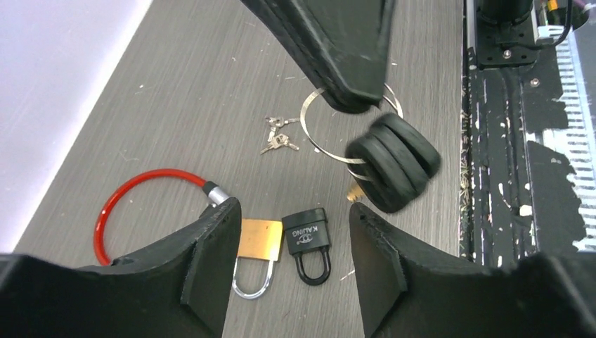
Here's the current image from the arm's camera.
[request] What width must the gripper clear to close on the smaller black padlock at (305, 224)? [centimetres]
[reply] Something like 5.0 centimetres.
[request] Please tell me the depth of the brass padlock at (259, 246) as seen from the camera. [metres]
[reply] Its depth is about 0.389 metres.
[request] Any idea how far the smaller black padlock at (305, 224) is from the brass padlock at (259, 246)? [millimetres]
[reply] About 68 millimetres.
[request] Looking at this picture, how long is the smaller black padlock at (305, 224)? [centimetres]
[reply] Roughly 8.8 centimetres.
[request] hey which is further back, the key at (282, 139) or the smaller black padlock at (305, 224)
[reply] The key, I'd say.
